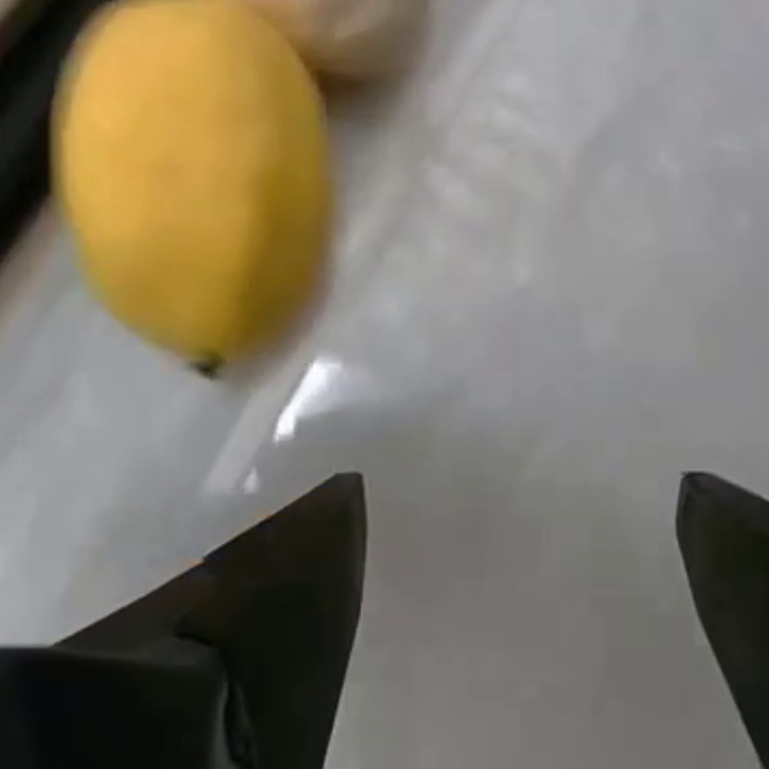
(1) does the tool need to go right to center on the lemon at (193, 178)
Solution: No
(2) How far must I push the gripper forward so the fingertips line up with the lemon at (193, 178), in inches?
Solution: 0.9
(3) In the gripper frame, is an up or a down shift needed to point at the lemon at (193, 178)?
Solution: up
